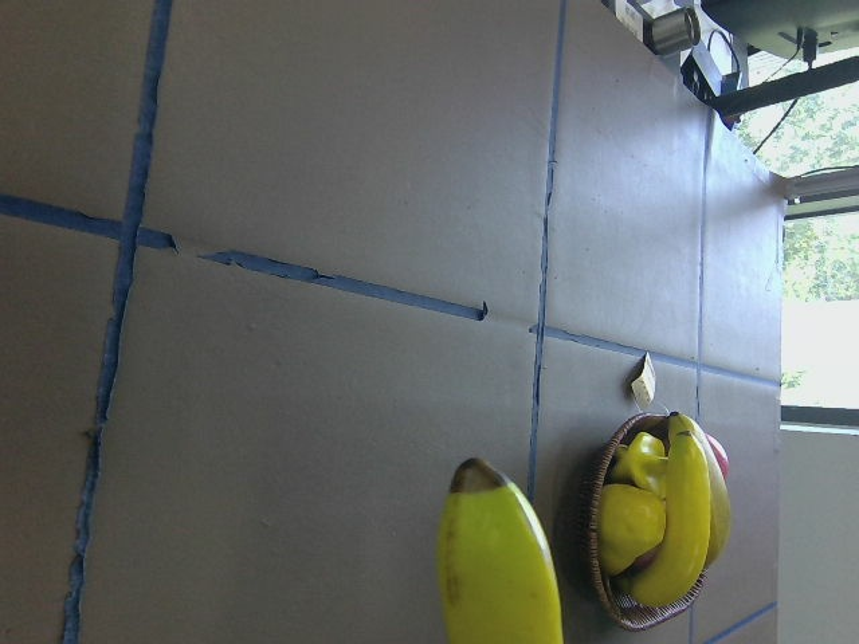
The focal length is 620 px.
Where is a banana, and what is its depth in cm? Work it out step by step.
Position in the image: (666, 580)
Edge pixels: (657, 605), (703, 448)
Apparent size = sqrt((703 - 657)^2 + (605 - 448)^2) = 164 px
Actual size ≈ 16.2 cm
Distance from the camera = focal length * actual size / apparent size = 620 * 16.2 / 164 = 61.2 cm
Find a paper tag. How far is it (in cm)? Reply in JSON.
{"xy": [646, 383], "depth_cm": 75.9}
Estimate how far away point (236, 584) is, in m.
0.380
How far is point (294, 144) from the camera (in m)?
0.420
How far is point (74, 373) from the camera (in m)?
0.320
